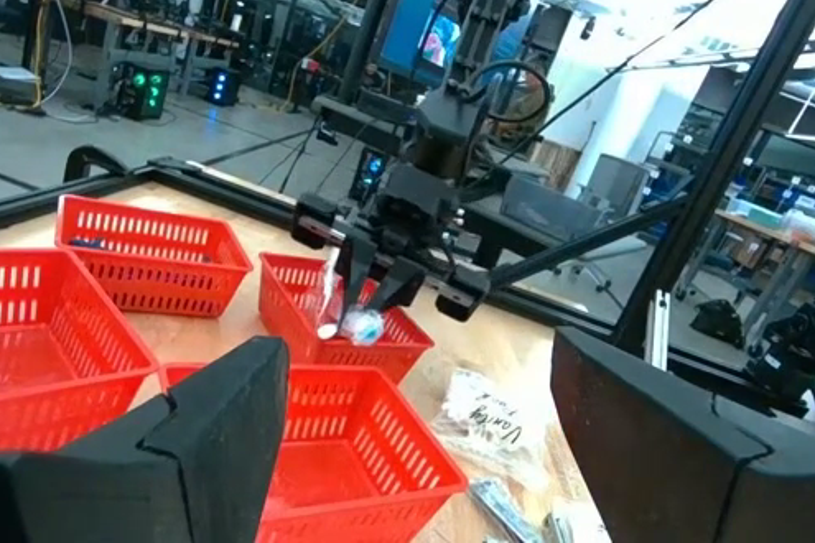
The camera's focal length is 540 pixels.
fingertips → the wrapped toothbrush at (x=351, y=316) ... 0.313 m
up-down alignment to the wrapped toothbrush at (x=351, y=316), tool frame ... 0.135 m down
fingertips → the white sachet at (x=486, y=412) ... 0.418 m
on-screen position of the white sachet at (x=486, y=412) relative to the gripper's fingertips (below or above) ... below
